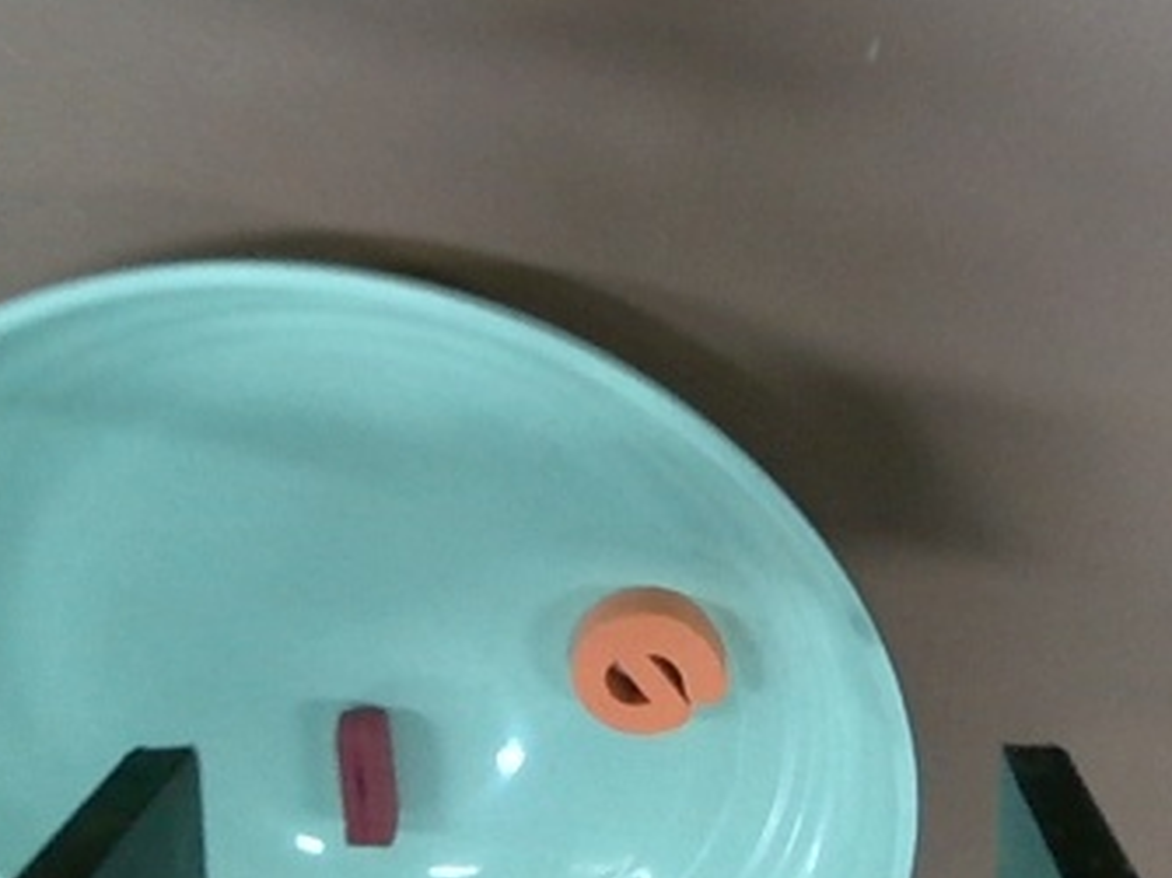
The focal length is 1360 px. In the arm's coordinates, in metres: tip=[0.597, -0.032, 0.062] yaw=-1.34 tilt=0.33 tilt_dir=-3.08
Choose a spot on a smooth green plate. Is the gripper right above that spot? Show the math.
Smooth green plate: pixel (208, 508)
Spot straight below the gripper: (644, 496)
Offset right in the image ≈ -0.074 m
Offset up in the image ≈ -0.004 m
Image right, in the arm's axes = (cos(yaw), sin(yaw)) = (cos(-1.34), sin(-1.34)) = (0.229, -0.973)
Image up, in the arm's axes = (-sin(yaw), cos(yaw)) = (0.973, 0.229)
Move = offset right × image right + offset up × image up = -0.074 × (0.229, -0.973) + (-0.004) × (0.973, 0.229) = (-0.021, 0.071) m
New position = tip + move = (0.597, -0.032) + (-0.021, 0.071) = (0.576, 0.039) m
Length of the move = √((-0.021)² + 0.071²) = 0.074 m
Lined up (within 0.02 m)? 0.074 ≥ 0.02, so no
